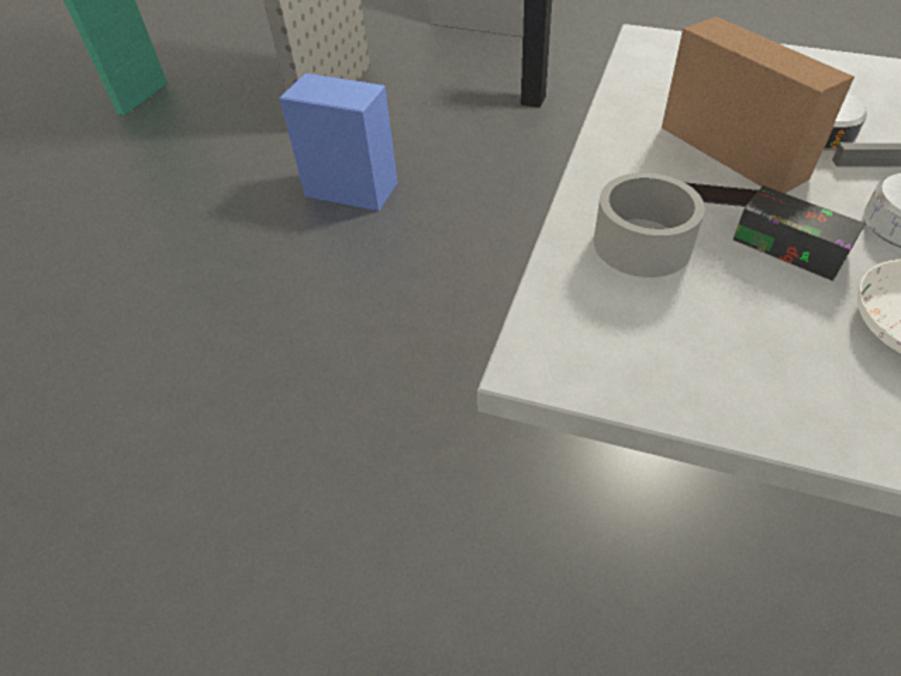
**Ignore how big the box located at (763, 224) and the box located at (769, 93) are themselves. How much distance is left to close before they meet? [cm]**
4.8

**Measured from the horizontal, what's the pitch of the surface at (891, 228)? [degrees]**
90

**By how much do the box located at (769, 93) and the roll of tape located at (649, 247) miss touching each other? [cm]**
12.0

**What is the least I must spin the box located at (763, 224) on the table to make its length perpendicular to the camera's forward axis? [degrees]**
40

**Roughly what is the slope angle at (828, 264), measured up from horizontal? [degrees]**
90

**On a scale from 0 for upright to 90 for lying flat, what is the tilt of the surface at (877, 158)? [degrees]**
0

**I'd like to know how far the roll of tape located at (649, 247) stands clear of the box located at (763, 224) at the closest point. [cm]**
4.1

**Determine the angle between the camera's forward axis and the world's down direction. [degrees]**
42

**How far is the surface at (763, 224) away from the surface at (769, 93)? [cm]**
13.7

